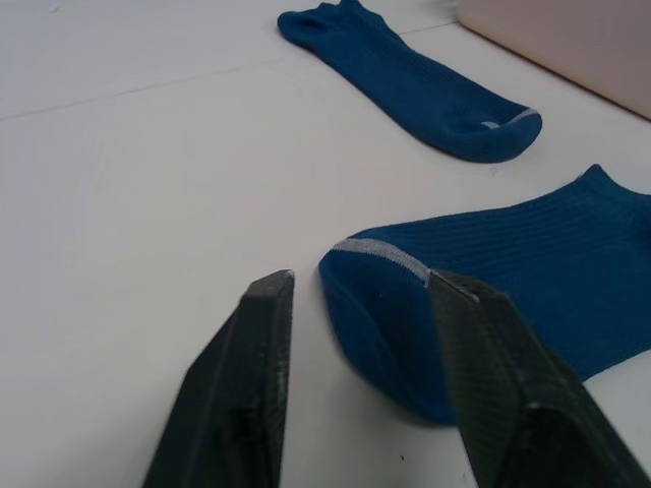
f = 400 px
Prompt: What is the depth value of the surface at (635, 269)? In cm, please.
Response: 16.9 cm or so.

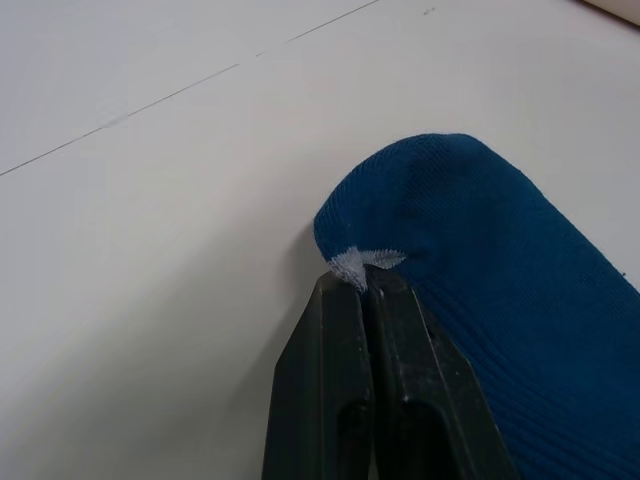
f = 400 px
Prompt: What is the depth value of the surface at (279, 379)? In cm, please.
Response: 6.2 cm or so.

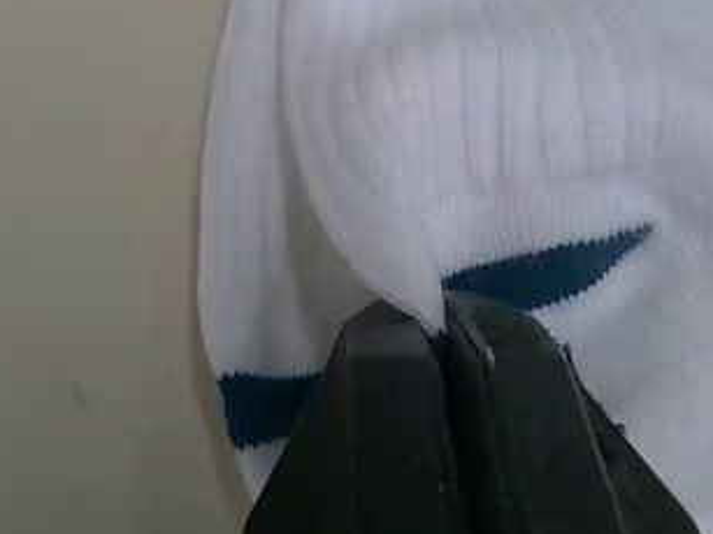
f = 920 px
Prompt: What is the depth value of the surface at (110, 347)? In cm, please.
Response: 11.2 cm or so.

